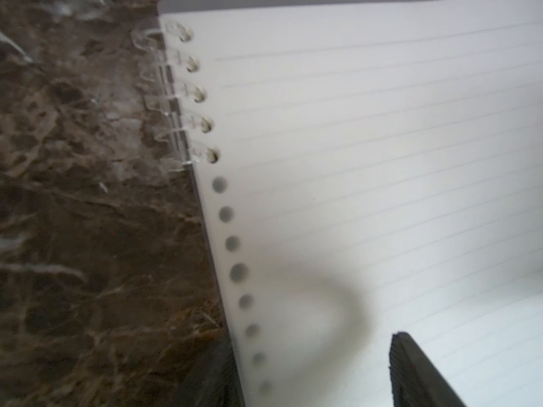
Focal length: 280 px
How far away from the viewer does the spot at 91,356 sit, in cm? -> 9.5 cm
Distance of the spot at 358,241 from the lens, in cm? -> 10.8 cm
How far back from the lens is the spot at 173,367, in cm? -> 10.1 cm
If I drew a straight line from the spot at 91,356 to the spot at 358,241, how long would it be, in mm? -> 92 mm
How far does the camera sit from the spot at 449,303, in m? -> 0.112 m
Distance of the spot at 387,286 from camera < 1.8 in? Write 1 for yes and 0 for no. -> 0
